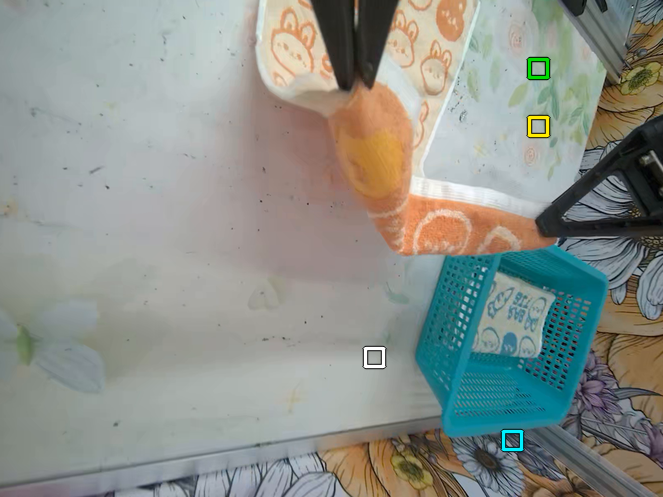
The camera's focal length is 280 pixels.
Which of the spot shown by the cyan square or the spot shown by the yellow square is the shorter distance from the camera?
The spot shown by the yellow square.
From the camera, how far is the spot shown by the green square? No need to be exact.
17 inches.
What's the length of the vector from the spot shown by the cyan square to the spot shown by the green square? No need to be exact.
26 inches.
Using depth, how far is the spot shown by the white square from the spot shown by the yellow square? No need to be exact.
19 inches.
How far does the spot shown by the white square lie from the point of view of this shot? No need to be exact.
16 inches.
